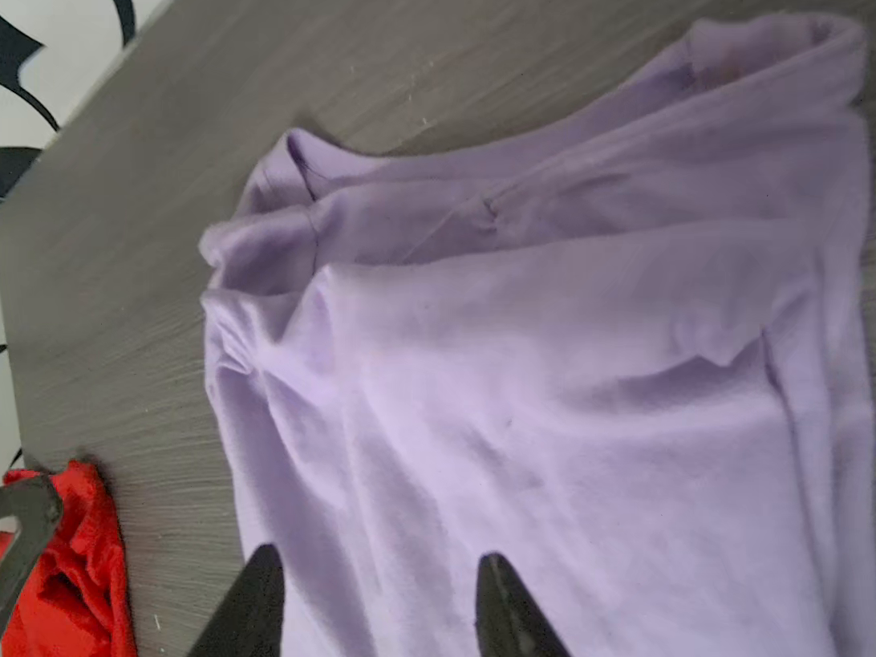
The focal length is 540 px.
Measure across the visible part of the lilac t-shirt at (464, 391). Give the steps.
True size ~ 22.7 cm
Opposite edges: (211, 399), (867, 379)
Size in pixels = sqrt((867 - 211)**2 + (399 - 379)**2) = 656 px
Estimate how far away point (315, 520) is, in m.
0.218
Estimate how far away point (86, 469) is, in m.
0.433
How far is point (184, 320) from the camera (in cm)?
34.6
